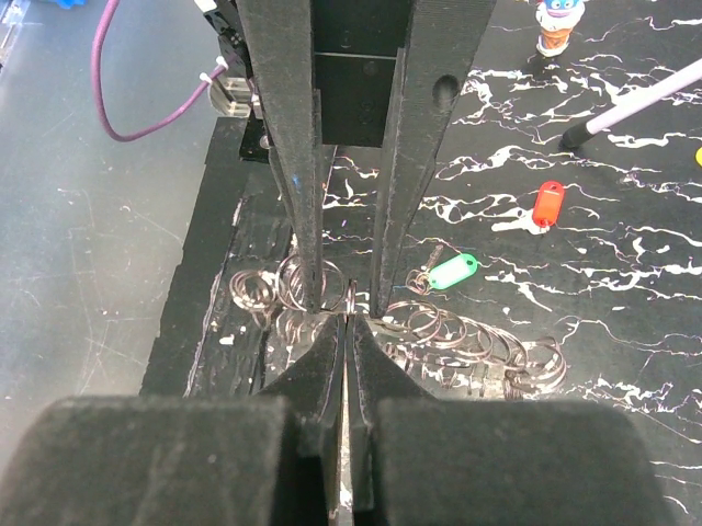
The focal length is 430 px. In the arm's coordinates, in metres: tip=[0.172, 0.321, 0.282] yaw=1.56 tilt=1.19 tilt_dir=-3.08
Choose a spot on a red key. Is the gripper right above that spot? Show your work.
Red key: at (552, 192)
Going straight down, the gripper lands at: (399, 377)
Offset right in the image ≈ 0.155 m
Offset up in the image ≈ 0.171 m
Image right, in the arm's axes = (cos(yaw), sin(yaw)) = (cos(1.56), sin(1.56)) = (0.011, 1.000)
Image up, in the arm's axes = (-sin(yaw), cos(yaw)) = (-1.000, 0.011)
Move = offset right × image right + offset up × image up = 0.155 × (0.011, 1.000) + 0.171 × (-1.000, 0.011) = (-0.169, 0.157) m
Goal = tip + move = (0.172, 0.321) + (-0.169, 0.157) = (0.003, 0.478) m
Distance to move = √((-0.169)² + 0.157²) = 0.231 m
Lined up (within 0.02 m)? 0.231 ≥ 0.02, so no
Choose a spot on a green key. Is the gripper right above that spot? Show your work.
Green key: at (462, 267)
Going straight down, the gripper lands at: (399, 377)
Offset right in the image ≈ 0.064 m
Offset up in the image ≈ 0.100 m
Image right, in the arm's axes = (cos(yaw), sin(yaw)) = (cos(1.56), sin(1.56)) = (0.011, 1.000)
Image up, in the arm's axes = (-sin(yaw), cos(yaw)) = (-1.000, 0.011)
Move = offset right × image right + offset up × image up = 0.064 × (0.011, 1.000) + 0.100 × (-1.000, 0.011) = (-0.099, 0.065) m
Goal = tip + move = (0.172, 0.321) + (-0.099, 0.065) = (0.073, 0.386) m
Distance to move = √((-0.099)² + 0.065²) = 0.118 m
Lined up (within 0.02 m)? 0.118 ≥ 0.02, so no
